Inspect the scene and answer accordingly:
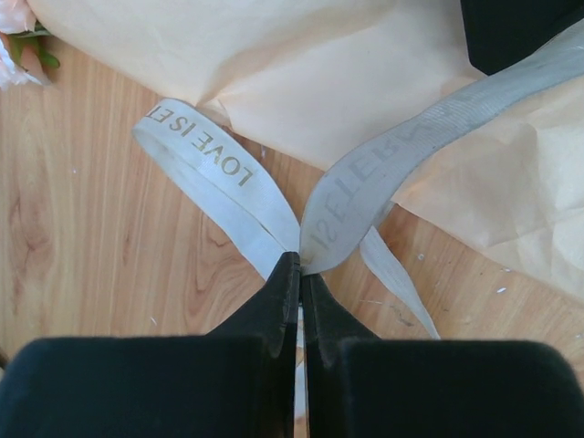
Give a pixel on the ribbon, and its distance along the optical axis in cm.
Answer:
[213,160], 21.4 cm

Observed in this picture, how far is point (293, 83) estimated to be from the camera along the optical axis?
0.603 feet

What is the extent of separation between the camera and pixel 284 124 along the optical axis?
19.4cm

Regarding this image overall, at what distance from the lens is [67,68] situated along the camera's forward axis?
0.275 m

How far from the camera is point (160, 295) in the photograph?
0.290 meters

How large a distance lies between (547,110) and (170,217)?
220 mm

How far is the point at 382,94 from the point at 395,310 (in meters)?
0.113

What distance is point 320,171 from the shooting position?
8.28 inches

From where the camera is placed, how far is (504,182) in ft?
0.497

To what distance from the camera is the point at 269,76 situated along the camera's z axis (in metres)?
0.187

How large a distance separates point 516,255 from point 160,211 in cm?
21.4

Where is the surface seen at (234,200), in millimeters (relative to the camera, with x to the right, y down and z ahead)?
(-31, -10, 218)

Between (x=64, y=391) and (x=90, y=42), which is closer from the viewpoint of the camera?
(x=64, y=391)

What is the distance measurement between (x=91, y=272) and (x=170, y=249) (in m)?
0.091

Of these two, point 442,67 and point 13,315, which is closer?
point 442,67

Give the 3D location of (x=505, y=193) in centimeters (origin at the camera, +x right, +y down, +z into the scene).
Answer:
(8.5, -1.0, 15.3)

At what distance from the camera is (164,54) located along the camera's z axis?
0.192m

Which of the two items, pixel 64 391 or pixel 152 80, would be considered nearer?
pixel 64 391
